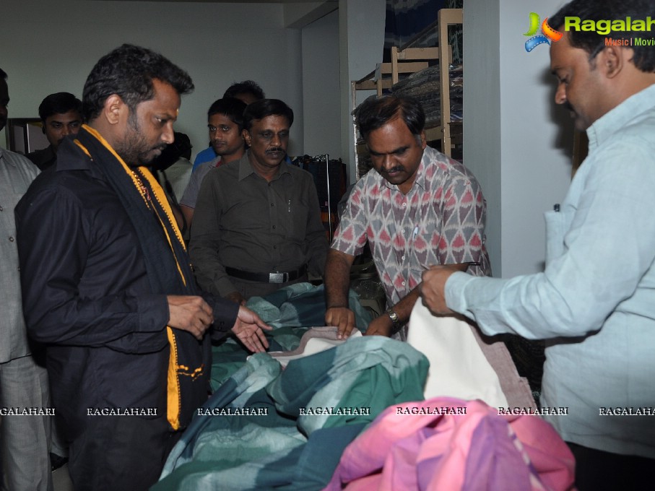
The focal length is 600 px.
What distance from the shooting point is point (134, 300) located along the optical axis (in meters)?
1.60

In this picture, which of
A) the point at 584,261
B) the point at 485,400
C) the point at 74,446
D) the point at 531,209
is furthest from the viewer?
the point at 531,209

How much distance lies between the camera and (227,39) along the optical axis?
27.3ft

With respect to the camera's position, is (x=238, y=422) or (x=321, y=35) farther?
(x=321, y=35)

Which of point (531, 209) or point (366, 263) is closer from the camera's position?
point (531, 209)

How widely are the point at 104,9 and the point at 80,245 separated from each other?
293 inches

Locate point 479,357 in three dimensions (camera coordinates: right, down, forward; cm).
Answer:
(37, 27, 143)

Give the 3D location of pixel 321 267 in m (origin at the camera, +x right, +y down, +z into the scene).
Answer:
(-0.03, 0.11, 3.07)

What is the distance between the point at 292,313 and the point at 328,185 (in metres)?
3.24

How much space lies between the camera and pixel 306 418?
1284 millimetres

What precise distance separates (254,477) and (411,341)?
504 mm

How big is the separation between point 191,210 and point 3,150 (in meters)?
1.28

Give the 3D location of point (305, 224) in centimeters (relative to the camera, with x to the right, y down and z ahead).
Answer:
(-12, -11, 320)

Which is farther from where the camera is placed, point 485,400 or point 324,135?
point 324,135

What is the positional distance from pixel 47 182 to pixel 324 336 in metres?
0.98

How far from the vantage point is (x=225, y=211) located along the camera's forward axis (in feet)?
10.4

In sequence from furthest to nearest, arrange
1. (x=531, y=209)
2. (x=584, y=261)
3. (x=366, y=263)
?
(x=366, y=263) → (x=531, y=209) → (x=584, y=261)

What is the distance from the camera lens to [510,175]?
261cm

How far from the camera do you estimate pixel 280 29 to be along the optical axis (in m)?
8.46

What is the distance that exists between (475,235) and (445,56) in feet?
4.08

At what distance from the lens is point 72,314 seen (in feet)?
5.02

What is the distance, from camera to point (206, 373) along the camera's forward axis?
6.01 ft

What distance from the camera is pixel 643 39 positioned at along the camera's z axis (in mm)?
1186
